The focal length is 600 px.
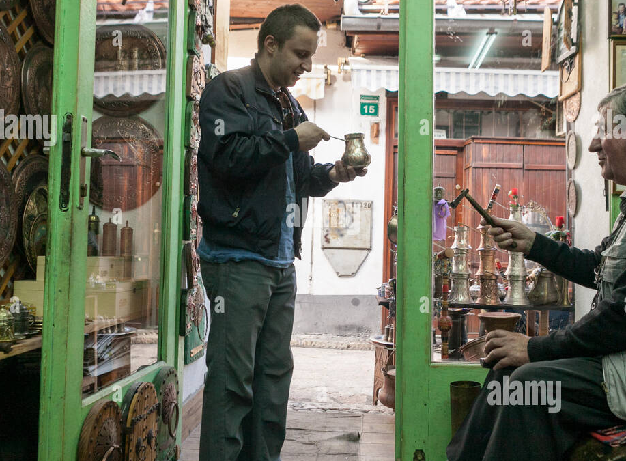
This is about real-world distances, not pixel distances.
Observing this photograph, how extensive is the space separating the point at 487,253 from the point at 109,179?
1.61 meters

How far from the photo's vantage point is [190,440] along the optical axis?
3.05 metres

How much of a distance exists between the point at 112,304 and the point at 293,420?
1723mm

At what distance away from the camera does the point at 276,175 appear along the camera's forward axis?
2156 millimetres

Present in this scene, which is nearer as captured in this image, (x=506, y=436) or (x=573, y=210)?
(x=506, y=436)

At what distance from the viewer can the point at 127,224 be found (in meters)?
2.29

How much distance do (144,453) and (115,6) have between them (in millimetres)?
1624

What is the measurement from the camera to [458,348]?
99.6 inches

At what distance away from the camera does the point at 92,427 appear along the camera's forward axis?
1788mm

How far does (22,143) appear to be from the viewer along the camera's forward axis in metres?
2.50

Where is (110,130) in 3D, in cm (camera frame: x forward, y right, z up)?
(214, -71, 35)

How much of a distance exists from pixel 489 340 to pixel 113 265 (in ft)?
4.36

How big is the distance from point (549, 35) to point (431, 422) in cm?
190

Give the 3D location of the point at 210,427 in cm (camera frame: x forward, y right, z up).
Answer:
(200, -35, -66)

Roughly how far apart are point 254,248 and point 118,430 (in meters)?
0.77

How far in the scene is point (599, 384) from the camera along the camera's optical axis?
5.01 ft

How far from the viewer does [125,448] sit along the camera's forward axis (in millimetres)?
2034

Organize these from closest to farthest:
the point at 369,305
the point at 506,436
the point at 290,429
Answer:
1. the point at 506,436
2. the point at 290,429
3. the point at 369,305

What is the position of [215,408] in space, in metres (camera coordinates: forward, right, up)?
(2.00, -0.33, -0.60)

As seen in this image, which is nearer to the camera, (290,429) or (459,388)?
(459,388)

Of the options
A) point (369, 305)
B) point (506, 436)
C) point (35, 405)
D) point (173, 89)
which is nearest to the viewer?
point (506, 436)

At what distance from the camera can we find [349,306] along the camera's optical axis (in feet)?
22.6

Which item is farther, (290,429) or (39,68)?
(290,429)
